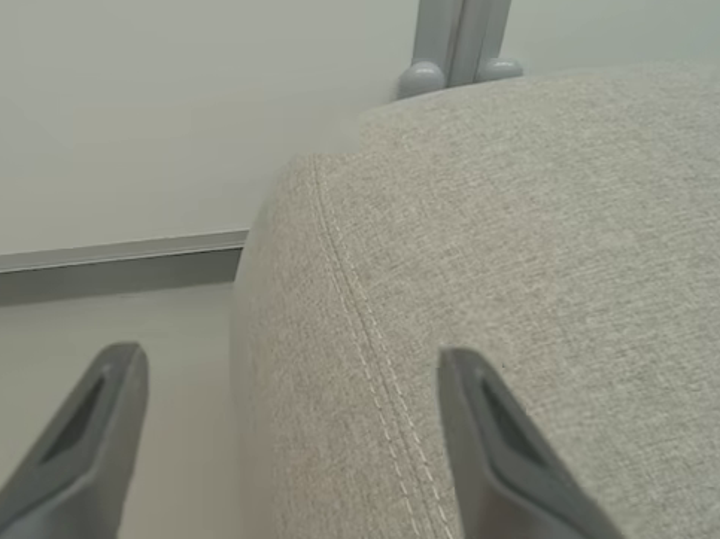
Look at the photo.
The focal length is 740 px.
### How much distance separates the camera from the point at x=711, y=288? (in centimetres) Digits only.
24.5

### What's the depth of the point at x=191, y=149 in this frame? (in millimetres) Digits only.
647

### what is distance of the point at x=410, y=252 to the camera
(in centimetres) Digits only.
28.0

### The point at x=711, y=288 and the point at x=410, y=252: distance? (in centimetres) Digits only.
9.9

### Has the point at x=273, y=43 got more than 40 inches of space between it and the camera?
No.

